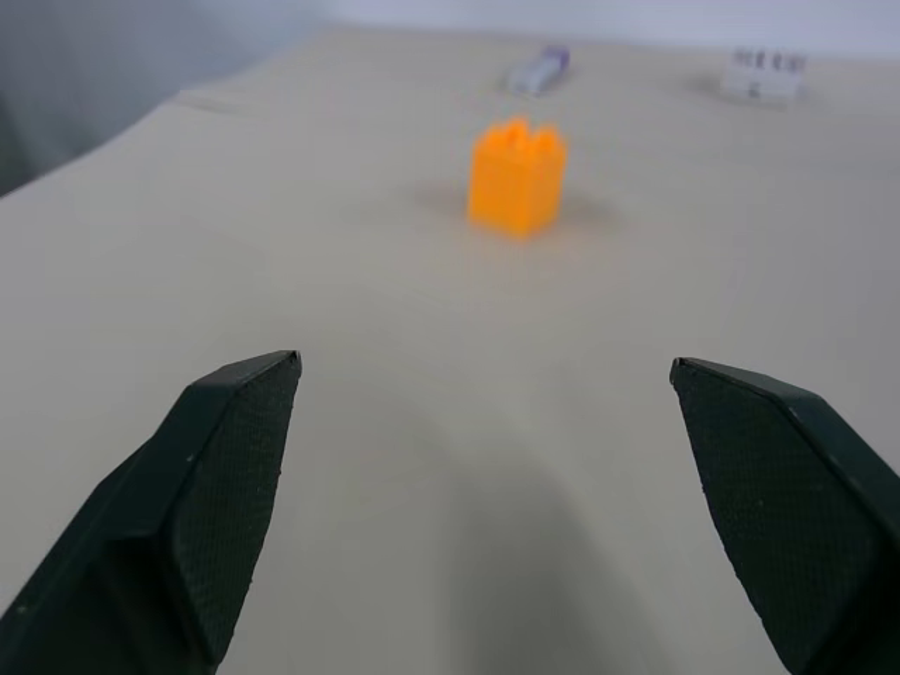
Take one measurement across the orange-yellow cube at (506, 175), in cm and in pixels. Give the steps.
Physical size ≈ 4.1 cm
Edges: (471, 170), (561, 185)
Apparent size = sqrt((561 - 471)^2 + (185 - 170)^2) = 91 px
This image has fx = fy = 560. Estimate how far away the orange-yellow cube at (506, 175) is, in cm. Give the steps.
Distance from the camera = focal length * physical size / apparent size = 560 * 4.1 / 91 = 25.2 cm
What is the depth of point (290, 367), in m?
0.099
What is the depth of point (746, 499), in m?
0.079
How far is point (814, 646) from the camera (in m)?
0.064
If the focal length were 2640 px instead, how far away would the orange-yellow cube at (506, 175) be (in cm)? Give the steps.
Distance from the camera = focal length * physical size / apparent size = 2640 * 4.1 / 91 = 118.9 cm
